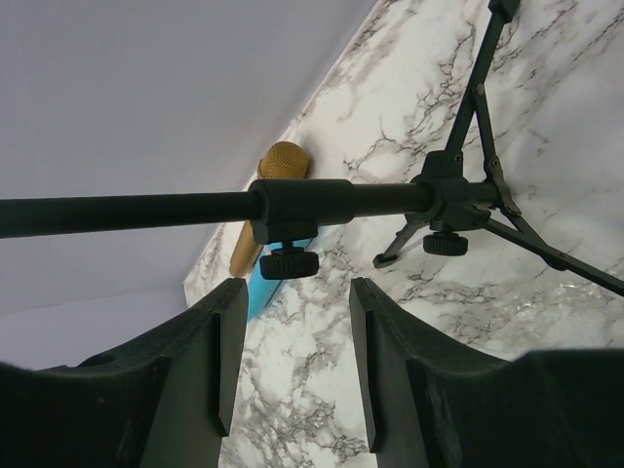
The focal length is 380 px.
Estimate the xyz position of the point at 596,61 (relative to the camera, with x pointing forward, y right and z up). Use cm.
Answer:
(17.9, 13.3, 8.2)

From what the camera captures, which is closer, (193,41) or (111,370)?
(111,370)

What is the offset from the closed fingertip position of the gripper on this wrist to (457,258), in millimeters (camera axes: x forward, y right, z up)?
(104, 101, 5)

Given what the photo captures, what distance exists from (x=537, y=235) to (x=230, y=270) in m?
0.413

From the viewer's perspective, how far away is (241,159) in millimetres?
478

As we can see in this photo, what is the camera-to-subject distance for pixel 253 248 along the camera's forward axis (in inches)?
18.72

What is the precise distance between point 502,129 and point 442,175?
7.2cm

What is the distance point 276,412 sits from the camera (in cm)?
51.1

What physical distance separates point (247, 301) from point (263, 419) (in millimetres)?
468

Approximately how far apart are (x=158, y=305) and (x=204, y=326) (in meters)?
0.867

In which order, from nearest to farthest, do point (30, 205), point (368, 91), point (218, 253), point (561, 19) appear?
point (30, 205)
point (561, 19)
point (368, 91)
point (218, 253)

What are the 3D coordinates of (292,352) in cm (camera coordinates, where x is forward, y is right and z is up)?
(45.9, -2.7, -14.0)

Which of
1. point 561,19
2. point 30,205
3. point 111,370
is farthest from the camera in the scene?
point 561,19

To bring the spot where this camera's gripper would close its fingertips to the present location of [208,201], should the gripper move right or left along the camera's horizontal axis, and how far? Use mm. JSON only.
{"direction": "left", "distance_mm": 28}

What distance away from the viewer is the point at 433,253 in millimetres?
195

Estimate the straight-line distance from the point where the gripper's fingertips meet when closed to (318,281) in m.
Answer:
0.250

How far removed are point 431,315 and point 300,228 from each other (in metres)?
0.174

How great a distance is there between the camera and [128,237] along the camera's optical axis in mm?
600

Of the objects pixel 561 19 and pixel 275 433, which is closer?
pixel 561 19

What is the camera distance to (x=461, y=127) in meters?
0.186

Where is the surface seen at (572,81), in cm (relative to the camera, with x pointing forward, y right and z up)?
(18.7, 12.8, 7.7)

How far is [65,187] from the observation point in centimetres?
42.5

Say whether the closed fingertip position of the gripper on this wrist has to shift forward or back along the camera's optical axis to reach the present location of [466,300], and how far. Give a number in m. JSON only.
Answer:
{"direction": "forward", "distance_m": 0.101}

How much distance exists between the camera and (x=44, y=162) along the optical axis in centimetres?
37.7

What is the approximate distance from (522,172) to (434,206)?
0.072m

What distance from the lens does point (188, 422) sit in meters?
0.081

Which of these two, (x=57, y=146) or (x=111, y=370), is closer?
(x=111, y=370)
